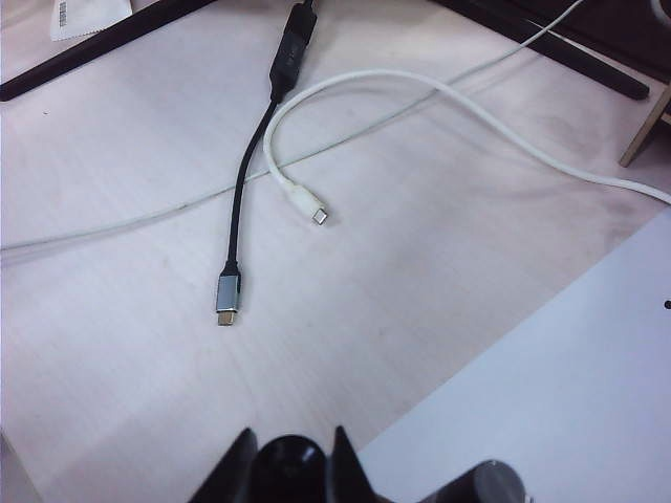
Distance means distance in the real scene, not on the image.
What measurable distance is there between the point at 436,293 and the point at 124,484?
0.17m

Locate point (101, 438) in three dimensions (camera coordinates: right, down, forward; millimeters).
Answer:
(-113, 89, 225)

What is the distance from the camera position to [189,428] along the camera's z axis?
226 millimetres

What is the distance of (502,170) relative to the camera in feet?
0.99

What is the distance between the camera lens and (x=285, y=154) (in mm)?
318

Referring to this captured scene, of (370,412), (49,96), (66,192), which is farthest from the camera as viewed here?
(49,96)

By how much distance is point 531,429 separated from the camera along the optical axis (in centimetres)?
21.9

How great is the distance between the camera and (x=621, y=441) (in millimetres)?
214

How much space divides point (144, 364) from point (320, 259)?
0.350ft

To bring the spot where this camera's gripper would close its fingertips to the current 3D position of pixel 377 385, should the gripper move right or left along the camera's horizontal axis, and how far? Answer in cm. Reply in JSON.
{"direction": "right", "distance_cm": 2.7}

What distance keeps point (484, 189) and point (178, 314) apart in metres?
0.19

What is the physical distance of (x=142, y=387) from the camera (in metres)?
0.24

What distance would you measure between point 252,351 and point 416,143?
173mm

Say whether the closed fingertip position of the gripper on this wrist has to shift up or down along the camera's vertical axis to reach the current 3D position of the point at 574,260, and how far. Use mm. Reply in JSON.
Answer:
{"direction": "up", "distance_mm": 31}

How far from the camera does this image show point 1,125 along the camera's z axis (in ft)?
1.14

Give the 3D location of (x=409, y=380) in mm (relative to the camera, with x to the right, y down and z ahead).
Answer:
(33, 64, 233)

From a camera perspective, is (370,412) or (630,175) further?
(630,175)

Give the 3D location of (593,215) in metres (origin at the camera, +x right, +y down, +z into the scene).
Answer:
(0.148, -0.020, 0.281)

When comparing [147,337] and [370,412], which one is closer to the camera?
[370,412]

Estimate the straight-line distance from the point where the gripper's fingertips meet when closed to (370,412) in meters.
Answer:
0.14

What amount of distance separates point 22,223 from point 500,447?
0.30m

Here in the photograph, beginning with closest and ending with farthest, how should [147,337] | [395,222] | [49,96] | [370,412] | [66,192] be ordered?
[370,412] → [147,337] → [395,222] → [66,192] → [49,96]

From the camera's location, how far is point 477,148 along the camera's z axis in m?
0.31

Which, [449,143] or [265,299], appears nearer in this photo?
[265,299]

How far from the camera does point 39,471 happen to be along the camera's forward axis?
0.22 metres

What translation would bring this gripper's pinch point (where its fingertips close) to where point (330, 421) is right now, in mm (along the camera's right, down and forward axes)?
(4, 43, 128)

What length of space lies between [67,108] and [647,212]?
39.7cm
